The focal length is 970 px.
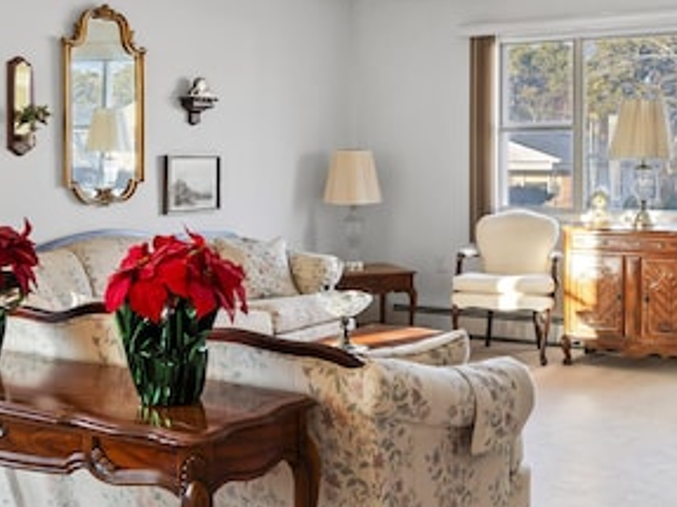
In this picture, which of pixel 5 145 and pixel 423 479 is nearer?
pixel 423 479

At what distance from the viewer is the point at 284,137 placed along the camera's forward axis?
7.15m

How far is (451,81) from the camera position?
7.34m

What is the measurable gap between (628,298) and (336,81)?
2.97 meters

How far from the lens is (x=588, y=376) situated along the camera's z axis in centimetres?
602

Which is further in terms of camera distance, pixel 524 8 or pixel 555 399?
pixel 524 8

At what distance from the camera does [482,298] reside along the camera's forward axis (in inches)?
259

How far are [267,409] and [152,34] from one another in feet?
14.0

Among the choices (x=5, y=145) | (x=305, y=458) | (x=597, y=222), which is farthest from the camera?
(x=597, y=222)

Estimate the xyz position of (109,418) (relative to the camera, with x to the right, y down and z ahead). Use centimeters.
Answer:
(-47, 35, 216)

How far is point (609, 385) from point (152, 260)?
162 inches

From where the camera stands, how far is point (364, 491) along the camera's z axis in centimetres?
234

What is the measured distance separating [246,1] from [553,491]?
13.7ft

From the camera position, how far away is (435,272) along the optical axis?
297 inches

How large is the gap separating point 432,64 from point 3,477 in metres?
5.13

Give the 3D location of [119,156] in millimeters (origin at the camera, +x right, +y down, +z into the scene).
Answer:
(-1259, -572, 5848)

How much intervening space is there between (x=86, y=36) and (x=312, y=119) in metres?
2.25

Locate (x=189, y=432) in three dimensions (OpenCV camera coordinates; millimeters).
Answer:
(-293, 359, 2046)

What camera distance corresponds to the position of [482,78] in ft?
23.5

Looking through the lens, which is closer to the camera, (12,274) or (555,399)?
(12,274)

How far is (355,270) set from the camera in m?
6.87

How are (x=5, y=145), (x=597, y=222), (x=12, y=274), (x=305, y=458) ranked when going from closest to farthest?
1. (x=305, y=458)
2. (x=12, y=274)
3. (x=5, y=145)
4. (x=597, y=222)

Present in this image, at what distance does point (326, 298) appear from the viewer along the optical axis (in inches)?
176
